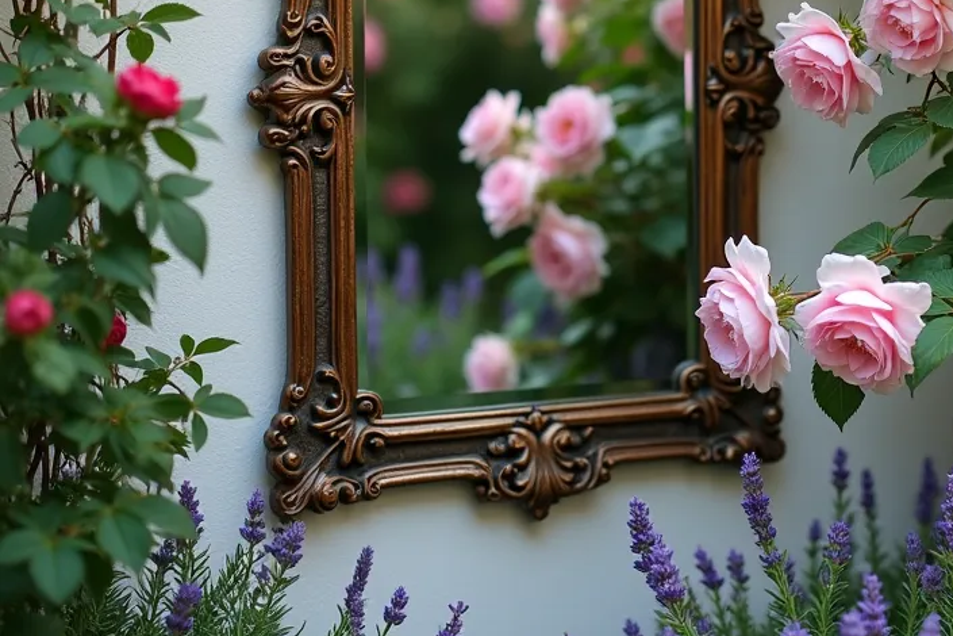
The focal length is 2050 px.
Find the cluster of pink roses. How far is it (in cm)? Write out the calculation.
Position in the image: (826, 321)
Edges: (699, 310), (921, 329)
Size in pixels = √((921 − 699)² + (329 − 310)²) = 223 px
True size ≈ 11.6 cm
Distance from the camera = focal length × true size / size in pixels = 2050 × 11.6 / 223 = 106.6 cm
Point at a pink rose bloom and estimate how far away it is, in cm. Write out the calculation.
Position in the image: (745, 318)
Edges: (729, 238), (757, 390)
Size in pixels = √((757 − 729)² + (390 − 238)²) = 155 px
True size ≈ 8.2 cm
Distance from the camera = focal length × true size / size in pixels = 2050 × 8.2 / 155 = 108.5 cm
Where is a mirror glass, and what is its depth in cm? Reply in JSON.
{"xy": [523, 92], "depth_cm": 140.8}
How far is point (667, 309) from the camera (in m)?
1.358
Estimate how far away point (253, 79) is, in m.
1.194
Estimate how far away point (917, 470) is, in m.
1.394
